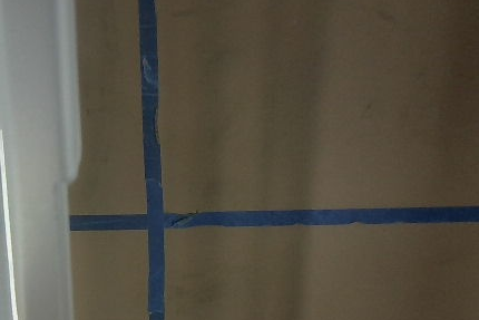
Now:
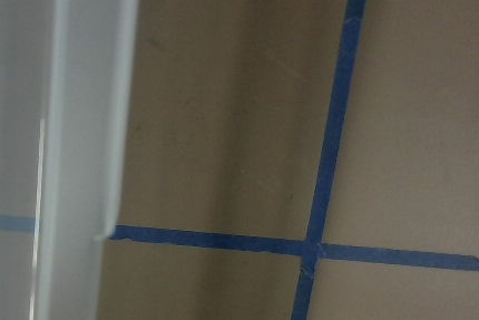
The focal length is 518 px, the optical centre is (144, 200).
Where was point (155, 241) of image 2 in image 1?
[385, 221]
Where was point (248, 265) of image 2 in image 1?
out of view
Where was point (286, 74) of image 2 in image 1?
out of view
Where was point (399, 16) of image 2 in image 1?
out of view
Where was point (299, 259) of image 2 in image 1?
out of view
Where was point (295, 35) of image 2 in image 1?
out of view
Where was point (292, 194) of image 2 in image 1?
out of view
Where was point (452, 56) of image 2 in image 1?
out of view
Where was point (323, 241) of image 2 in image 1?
out of view
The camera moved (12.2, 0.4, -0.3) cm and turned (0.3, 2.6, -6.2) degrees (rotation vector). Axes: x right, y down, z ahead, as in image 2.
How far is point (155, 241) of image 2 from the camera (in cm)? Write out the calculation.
In image 1: (385, 221)
Lens distortion: small
Corrected for the turn = (385, 221) rotated by (-0.3, -2.6, 6.2) degrees = (353, 247)
Shift in x = 353 - 155 = 198 px
Pixels from centre = 353 - 144 = 209 px
Depth = (focal length · move right - pixels from centre · move ahead) / shift = (518 · 12.2 - 209 · (-0.3)) / 198 = (6319.6 - (-62.7)) / 198 = 6382.3 / 198 = 32.2 cm
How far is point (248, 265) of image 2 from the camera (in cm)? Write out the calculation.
In image 1: out of view, so can't triangulate
Depth ≈ 32.6 cm
